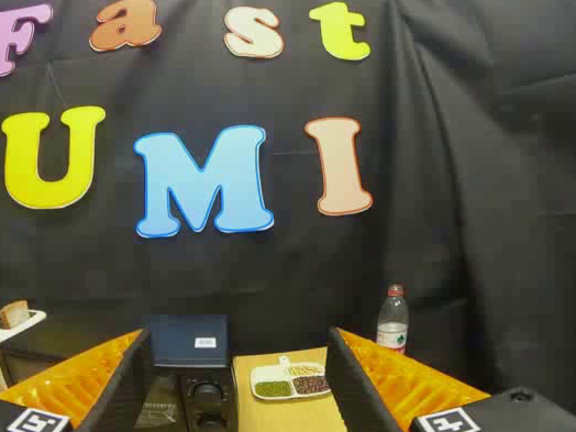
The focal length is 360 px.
range to the spot at pixel 278,226 (m) = 0.942
range to the black toaster oven seen at 184,390 (m) = 0.385
range to the spot at pixel 55,422 (m) = 0.060
